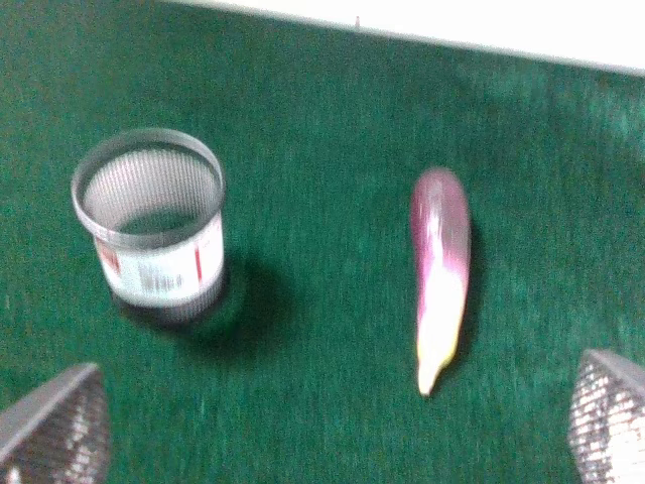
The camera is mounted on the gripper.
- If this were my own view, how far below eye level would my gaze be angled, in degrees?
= 52
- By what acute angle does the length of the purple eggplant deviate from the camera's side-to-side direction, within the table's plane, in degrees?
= 88
